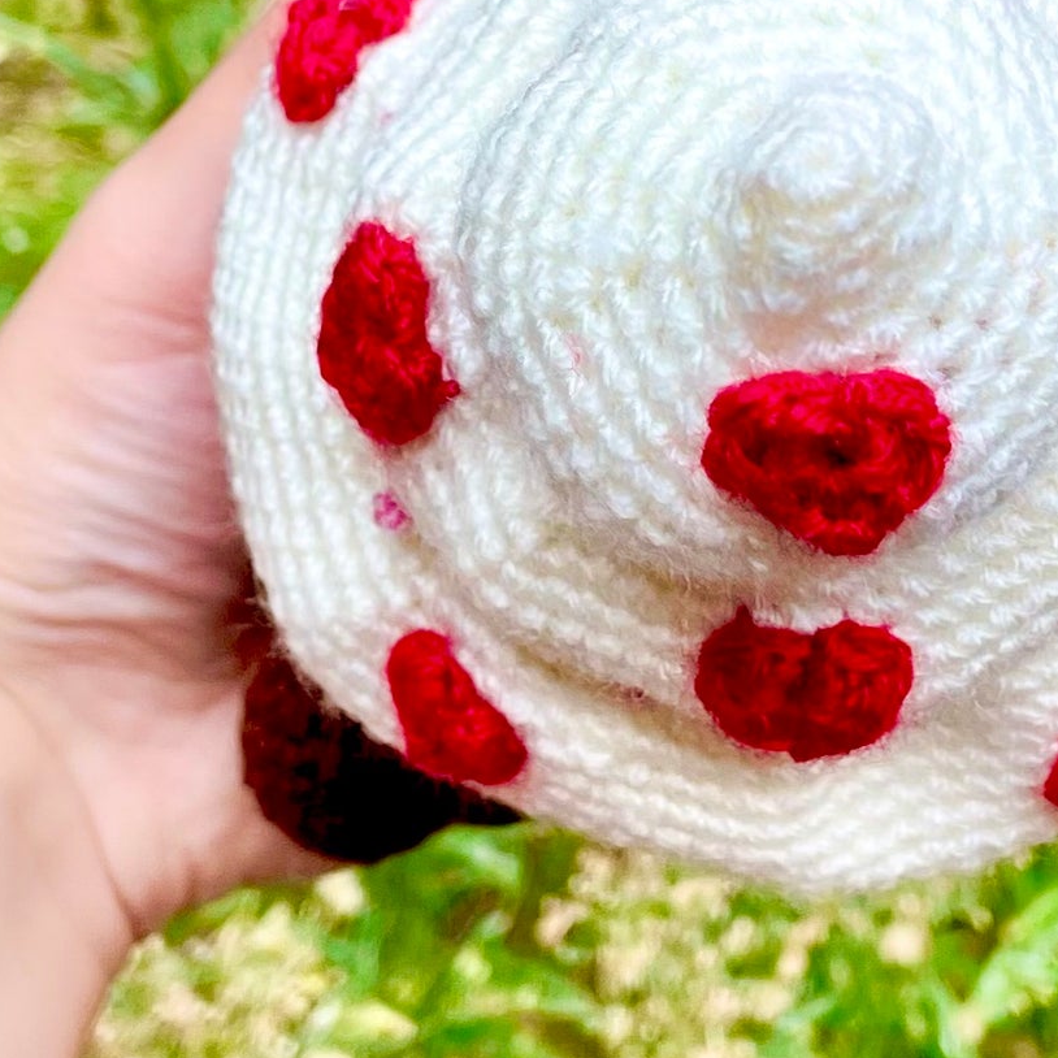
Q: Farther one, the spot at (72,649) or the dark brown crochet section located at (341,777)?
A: the spot at (72,649)
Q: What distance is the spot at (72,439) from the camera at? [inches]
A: 17.3 inches
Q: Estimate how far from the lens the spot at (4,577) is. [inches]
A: 17.4 inches
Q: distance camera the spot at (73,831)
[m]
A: 0.454 metres
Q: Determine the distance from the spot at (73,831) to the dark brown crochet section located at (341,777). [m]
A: 0.097 metres
